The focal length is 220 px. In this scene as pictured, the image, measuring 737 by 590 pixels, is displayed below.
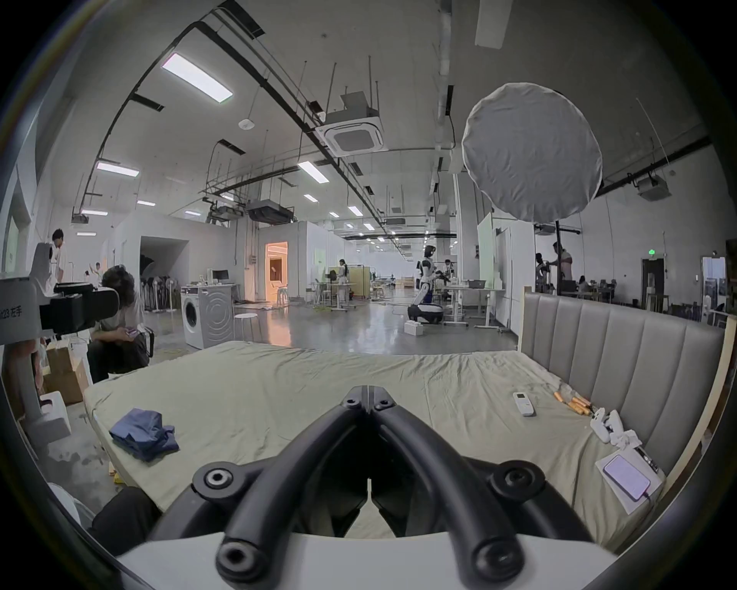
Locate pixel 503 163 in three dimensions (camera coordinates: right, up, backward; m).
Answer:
(0.769, 0.749, -0.935)

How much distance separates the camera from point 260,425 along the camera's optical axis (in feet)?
1.716

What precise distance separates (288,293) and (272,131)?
5417 mm

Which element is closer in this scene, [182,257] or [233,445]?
[233,445]

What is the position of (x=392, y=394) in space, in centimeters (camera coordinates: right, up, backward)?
(8.8, -37.2, -76.1)

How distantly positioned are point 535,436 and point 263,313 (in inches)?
239.30

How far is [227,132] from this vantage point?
13.658ft

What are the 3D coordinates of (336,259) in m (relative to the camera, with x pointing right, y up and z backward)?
(-1.196, 1.338, -8.041)

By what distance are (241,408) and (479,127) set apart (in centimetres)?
169.8

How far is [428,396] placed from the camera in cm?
72.7

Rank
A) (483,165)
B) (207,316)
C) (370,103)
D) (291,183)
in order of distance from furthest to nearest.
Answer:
(291,183)
(370,103)
(207,316)
(483,165)

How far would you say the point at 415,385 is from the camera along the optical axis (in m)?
0.823

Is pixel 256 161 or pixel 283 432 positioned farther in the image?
pixel 256 161

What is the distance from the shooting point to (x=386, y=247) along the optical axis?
25.261ft

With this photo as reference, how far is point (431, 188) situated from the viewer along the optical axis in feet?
22.763

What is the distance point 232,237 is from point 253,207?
1864mm

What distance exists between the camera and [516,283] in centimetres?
289.3

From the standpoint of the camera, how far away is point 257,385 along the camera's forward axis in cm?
77.6

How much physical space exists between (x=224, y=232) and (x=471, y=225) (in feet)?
27.947

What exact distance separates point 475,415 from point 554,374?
497 millimetres

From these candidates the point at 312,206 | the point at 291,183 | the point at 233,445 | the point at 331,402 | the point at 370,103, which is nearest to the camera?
the point at 233,445

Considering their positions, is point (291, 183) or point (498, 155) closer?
point (498, 155)

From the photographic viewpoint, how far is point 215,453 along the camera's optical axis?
361mm
